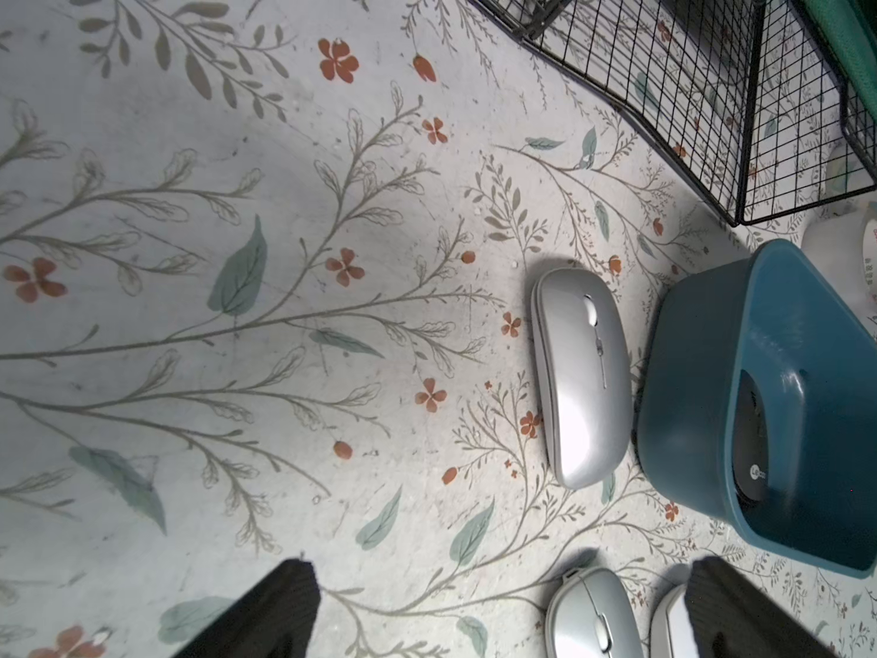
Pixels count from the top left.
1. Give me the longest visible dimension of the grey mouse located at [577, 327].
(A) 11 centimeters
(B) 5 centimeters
(A) 11 centimeters
